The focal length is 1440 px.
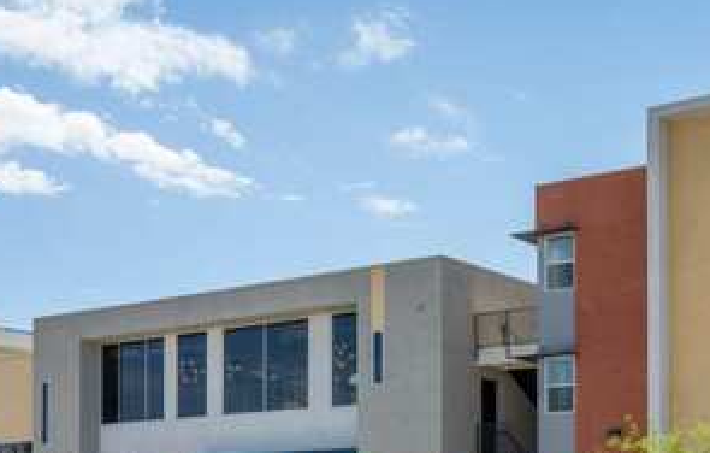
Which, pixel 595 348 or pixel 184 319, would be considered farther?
pixel 184 319

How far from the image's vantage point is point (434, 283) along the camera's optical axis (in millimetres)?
38676

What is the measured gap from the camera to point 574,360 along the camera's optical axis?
115ft

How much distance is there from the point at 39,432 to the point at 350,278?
600 inches

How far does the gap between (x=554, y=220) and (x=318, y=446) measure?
35.6ft

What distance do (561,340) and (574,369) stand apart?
78cm

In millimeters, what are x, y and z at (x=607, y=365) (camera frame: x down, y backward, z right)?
(3315, -34135, 6071)

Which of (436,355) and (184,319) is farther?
(184,319)

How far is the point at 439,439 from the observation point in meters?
37.9

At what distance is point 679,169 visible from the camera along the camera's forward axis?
33.8 meters

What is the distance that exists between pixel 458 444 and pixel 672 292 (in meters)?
8.17

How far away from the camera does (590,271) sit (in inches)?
1374

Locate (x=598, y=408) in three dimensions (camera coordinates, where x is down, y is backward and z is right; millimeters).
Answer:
(4365, -34138, 5847)

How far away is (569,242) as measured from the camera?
117 feet

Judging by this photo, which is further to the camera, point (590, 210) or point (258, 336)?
point (258, 336)

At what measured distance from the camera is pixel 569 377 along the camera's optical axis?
3524cm

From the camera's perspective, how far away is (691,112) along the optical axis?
33.5 metres

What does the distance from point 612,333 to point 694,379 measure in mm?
2391

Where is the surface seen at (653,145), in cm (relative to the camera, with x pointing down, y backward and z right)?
(-193, -3397, 709)

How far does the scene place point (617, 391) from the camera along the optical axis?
33.8 meters

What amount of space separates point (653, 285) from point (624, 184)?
110 inches
